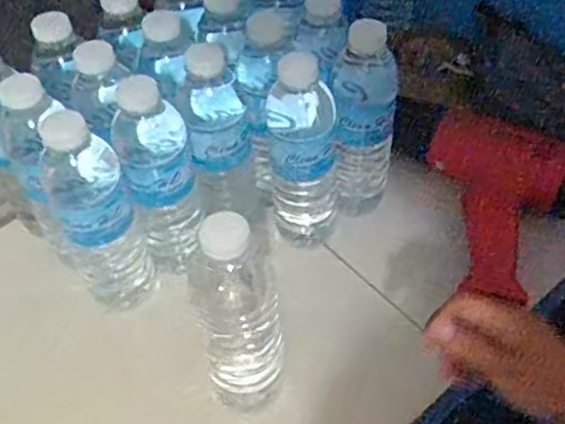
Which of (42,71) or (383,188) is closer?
(42,71)

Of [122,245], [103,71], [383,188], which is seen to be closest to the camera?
[103,71]

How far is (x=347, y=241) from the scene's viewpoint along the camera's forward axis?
64.9cm

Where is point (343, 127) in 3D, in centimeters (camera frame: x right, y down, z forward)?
(5.4, -7.5, 57.8)

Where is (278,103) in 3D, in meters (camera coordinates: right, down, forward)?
(-0.004, -0.098, 0.593)

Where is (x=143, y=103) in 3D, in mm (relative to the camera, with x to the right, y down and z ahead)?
(-105, -82, 500)

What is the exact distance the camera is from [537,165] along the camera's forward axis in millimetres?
636

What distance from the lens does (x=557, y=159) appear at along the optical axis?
627 millimetres

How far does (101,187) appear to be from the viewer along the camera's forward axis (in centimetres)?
54.1

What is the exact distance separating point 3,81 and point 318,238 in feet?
1.004

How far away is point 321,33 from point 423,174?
0.179 metres

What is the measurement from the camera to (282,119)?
598mm

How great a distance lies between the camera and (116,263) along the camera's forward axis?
597 mm

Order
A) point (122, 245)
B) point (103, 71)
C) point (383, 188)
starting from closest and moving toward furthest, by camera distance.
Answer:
point (103, 71) → point (122, 245) → point (383, 188)

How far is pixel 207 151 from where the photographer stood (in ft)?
1.872

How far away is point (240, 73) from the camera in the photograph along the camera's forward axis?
2.070 feet

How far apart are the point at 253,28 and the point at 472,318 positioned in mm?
337

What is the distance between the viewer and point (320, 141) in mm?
583

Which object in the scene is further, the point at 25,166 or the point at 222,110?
the point at 222,110

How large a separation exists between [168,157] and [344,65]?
7.69 inches

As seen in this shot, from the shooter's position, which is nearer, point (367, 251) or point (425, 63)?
point (367, 251)

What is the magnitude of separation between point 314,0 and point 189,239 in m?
0.244

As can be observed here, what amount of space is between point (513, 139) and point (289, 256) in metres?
0.247
